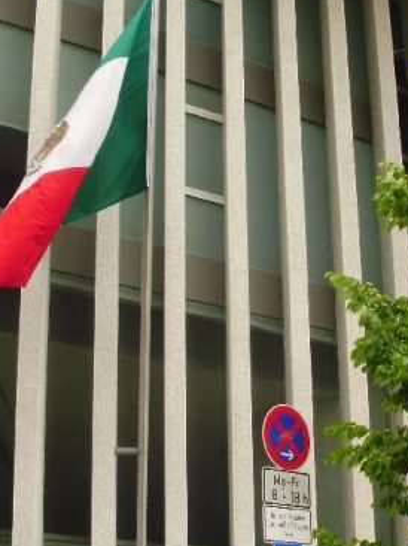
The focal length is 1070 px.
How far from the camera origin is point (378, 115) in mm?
16842

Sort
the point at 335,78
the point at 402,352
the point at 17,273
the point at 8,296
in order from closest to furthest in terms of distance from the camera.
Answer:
1. the point at 402,352
2. the point at 17,273
3. the point at 8,296
4. the point at 335,78

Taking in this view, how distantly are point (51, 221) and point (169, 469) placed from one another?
11.4 feet

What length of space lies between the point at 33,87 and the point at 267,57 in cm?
448

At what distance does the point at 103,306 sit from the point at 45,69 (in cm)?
321

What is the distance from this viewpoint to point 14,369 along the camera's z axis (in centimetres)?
1345

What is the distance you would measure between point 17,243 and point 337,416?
5905 millimetres

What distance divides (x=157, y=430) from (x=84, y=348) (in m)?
1.48

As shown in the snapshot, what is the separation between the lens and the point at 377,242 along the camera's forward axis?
16.5 meters

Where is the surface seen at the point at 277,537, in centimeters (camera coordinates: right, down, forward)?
(49, 175, 703)

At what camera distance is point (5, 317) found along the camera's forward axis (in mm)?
13568

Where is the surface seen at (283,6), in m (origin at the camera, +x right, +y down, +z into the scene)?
(1.21, -4.02, 16.43)

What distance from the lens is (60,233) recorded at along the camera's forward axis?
13.8m

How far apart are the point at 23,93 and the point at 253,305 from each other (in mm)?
4272

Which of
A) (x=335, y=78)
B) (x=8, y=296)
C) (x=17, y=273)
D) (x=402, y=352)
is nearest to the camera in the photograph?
(x=402, y=352)

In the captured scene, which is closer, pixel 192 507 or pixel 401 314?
pixel 401 314

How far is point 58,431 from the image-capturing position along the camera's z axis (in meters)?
13.5

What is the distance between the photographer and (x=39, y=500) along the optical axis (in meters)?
12.3

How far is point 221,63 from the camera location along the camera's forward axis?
16186mm

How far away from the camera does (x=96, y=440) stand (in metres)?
12.8

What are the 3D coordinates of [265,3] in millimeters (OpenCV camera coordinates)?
(983, -4273, 17272)

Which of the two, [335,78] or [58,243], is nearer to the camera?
[58,243]

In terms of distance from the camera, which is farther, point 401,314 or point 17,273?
point 17,273
